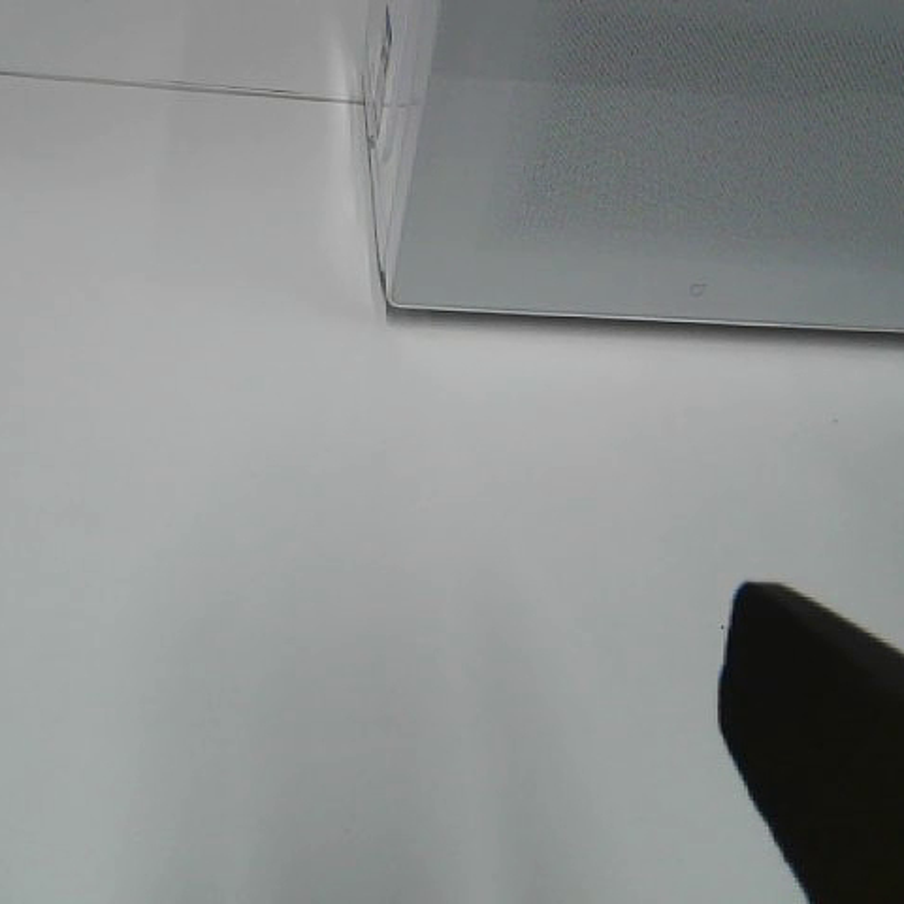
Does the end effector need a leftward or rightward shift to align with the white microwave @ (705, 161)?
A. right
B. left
A
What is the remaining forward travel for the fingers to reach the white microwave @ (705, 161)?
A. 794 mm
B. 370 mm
B
